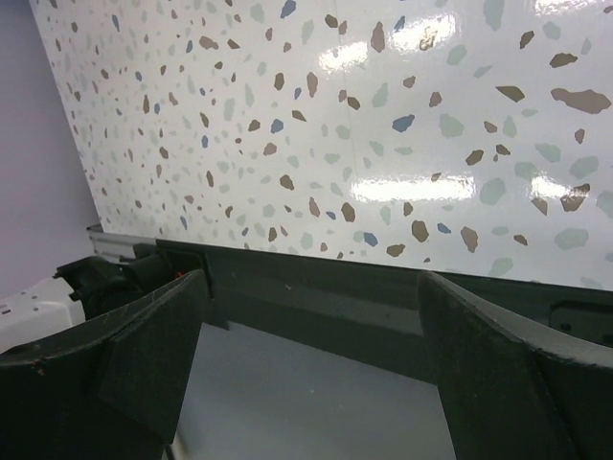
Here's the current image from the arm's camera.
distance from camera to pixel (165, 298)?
Around 11.1 centimeters
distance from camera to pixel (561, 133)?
Around 23.3 centimeters
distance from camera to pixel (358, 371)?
Around 40.3 centimeters
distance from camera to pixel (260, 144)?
Around 39.5 centimeters
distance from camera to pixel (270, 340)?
Around 48.6 centimeters
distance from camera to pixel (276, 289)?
Around 44.8 centimeters
